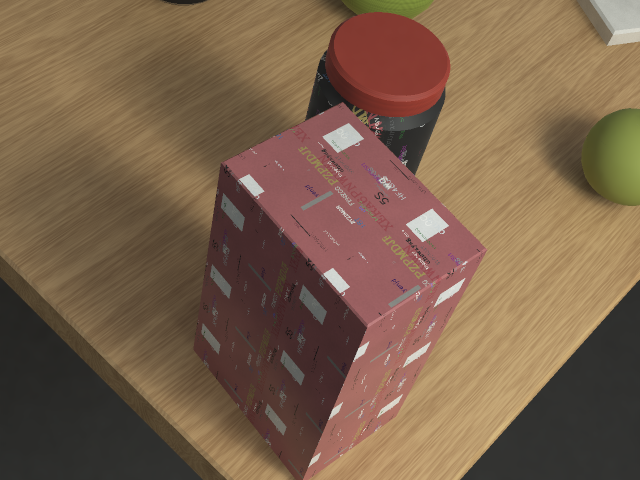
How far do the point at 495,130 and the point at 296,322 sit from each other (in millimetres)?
303

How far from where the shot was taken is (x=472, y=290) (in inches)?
23.34

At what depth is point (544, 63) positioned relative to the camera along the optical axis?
721 millimetres

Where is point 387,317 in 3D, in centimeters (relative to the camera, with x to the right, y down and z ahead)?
(2.6, 3.0, 38.3)

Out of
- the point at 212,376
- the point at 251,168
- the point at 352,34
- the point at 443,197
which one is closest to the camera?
the point at 251,168

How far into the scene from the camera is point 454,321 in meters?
0.578

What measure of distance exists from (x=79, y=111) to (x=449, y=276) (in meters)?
0.313

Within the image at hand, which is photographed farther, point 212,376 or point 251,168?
point 212,376

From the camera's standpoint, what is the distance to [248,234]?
419 millimetres

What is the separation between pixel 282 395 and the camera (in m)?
0.469

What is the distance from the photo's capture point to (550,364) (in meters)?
0.572

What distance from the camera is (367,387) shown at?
445 mm

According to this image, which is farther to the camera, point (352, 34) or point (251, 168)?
point (352, 34)

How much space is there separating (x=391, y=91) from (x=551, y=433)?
3.008 ft

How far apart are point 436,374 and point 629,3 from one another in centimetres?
36.4

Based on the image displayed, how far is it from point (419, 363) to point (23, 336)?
0.869m

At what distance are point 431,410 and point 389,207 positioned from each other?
17.2 centimetres

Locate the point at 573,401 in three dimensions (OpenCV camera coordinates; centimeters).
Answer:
(33.7, 21.5, 132.4)

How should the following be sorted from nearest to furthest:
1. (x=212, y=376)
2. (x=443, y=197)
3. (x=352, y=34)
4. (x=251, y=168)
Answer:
(x=251, y=168) → (x=352, y=34) → (x=212, y=376) → (x=443, y=197)

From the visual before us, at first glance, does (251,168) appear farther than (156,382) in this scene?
No

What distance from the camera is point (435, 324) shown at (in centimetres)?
44.2

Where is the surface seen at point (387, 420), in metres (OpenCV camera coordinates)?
(0.036, 0.096, 0.528)

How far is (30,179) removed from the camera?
0.583 meters
